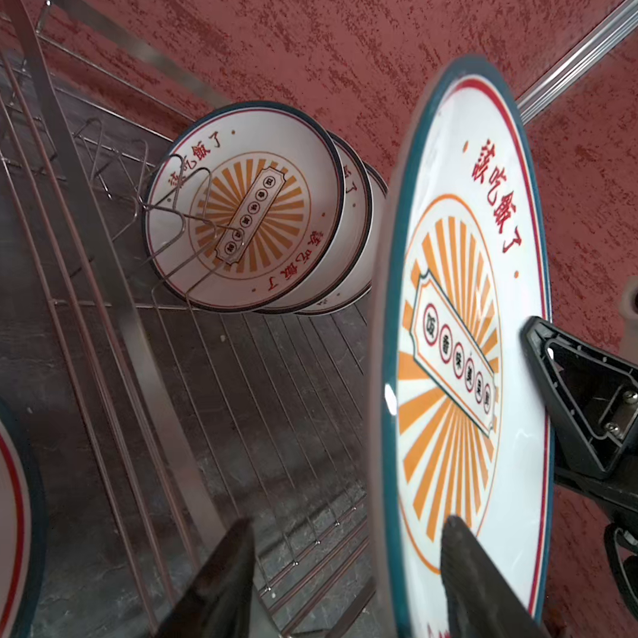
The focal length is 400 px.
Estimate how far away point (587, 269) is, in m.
0.69
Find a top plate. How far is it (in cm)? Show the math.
Pixel: (251, 178)
Edges: (194, 303), (296, 109)
Apparent size = √((296 - 194)² + (303 - 109)²) = 219 px
Physical size ≈ 17.8 cm
Depth = focal length · physical size / apparent size = 400 · 17.8 / 219 = 32.5 cm
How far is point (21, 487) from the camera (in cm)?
17.8
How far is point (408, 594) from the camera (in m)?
0.07
